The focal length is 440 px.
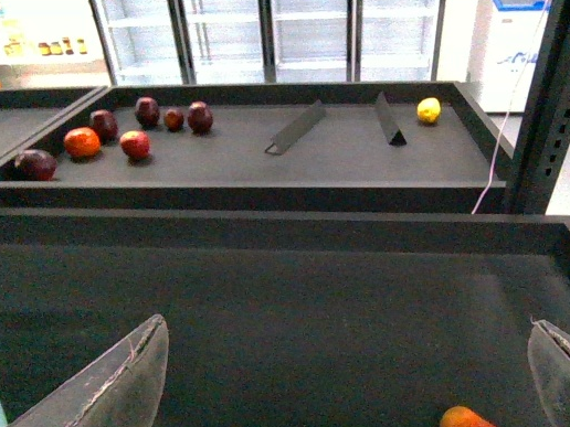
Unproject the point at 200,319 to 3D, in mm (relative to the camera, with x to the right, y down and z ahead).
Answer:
(-129, 162, 673)

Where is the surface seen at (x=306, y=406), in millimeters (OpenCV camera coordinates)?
(26, 239, 530)

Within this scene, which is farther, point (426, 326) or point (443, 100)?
point (443, 100)

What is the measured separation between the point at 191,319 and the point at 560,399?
0.636 m

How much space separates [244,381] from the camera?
56.9cm

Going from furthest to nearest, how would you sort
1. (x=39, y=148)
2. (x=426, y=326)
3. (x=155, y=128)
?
(x=155, y=128), (x=39, y=148), (x=426, y=326)

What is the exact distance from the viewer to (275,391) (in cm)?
55.2

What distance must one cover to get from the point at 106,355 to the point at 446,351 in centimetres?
59.2

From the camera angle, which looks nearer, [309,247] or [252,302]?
[252,302]

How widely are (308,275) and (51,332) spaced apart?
15.95 inches

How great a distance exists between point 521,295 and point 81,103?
4.533ft

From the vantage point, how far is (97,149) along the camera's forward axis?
1260mm

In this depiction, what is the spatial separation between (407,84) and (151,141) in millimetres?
844

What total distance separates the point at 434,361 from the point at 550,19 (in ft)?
1.749

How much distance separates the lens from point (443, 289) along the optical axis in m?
0.699

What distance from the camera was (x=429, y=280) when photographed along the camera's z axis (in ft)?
2.362

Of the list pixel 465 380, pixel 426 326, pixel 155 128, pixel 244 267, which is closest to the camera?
pixel 465 380

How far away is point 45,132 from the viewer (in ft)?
4.051

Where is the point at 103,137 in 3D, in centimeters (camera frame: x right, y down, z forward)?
(-53.3, -22.3, 133.7)

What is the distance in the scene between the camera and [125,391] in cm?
7.8

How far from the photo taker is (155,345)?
3.55 inches

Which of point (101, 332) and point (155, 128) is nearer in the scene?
point (101, 332)

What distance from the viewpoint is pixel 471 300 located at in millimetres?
672
